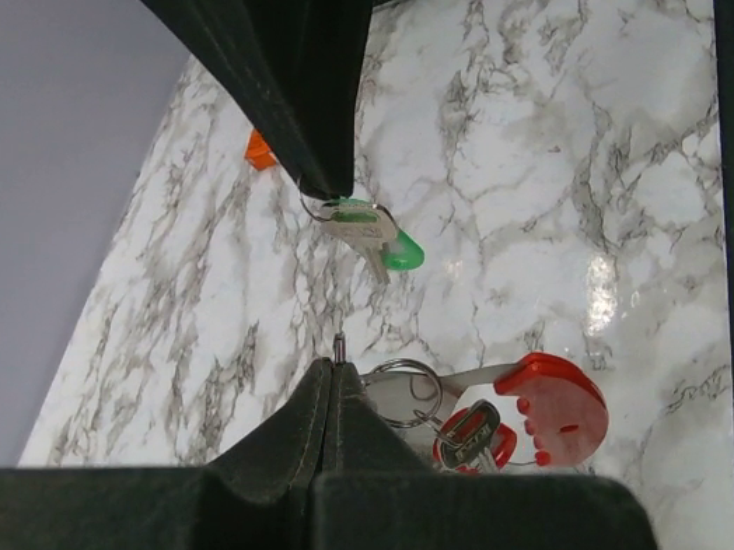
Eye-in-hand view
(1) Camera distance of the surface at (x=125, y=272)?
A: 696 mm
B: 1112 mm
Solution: A
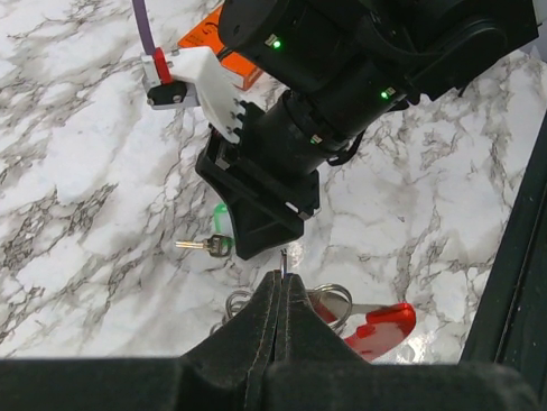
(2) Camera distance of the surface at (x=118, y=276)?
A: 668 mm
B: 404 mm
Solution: B
